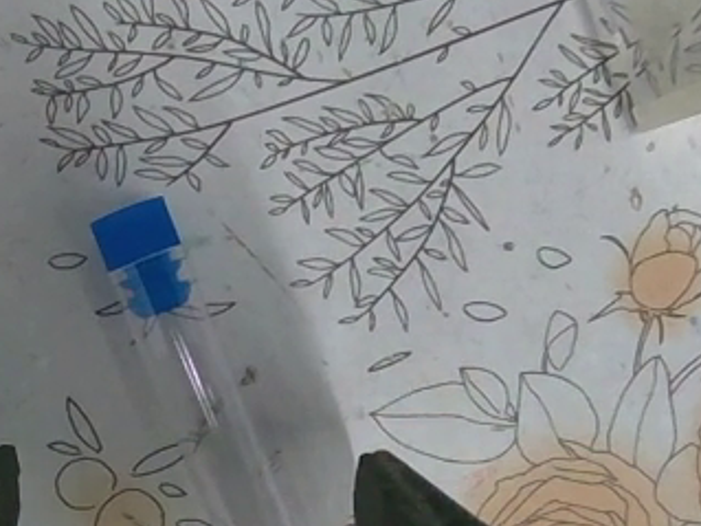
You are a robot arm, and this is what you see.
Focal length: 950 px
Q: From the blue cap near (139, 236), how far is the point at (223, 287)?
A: approx. 19 mm
